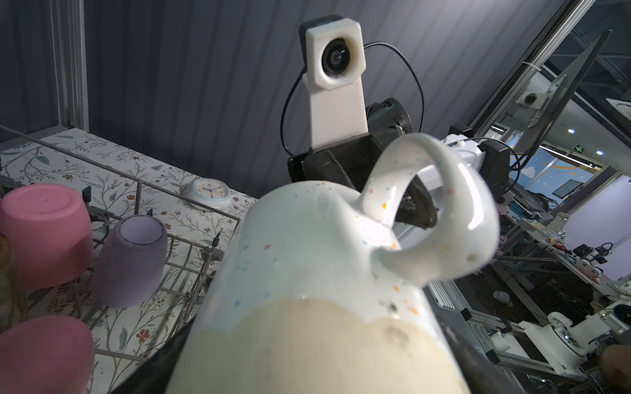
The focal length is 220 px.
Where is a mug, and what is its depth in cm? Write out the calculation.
Location: (132, 257)
Endpoints: (118, 307), (143, 214)
Apparent size = √((143 − 118)² + (307 − 214)²) = 96 px
Real size ≈ 11.9 cm
Depth = focal length × real size ÷ apparent size = 220 × 11.9 ÷ 96 = 27.3 cm
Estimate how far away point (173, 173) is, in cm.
60.1
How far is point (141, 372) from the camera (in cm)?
6.4
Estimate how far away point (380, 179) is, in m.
0.082
